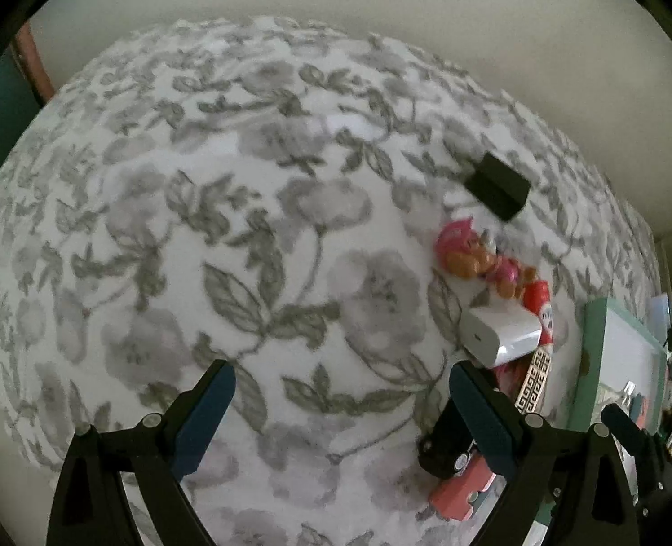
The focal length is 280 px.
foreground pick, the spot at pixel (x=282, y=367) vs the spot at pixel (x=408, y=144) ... the spot at pixel (x=282, y=367)
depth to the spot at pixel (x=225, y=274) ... 6.7 in
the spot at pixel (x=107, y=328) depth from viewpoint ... 5.8 in
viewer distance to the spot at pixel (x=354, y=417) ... 6.0 in
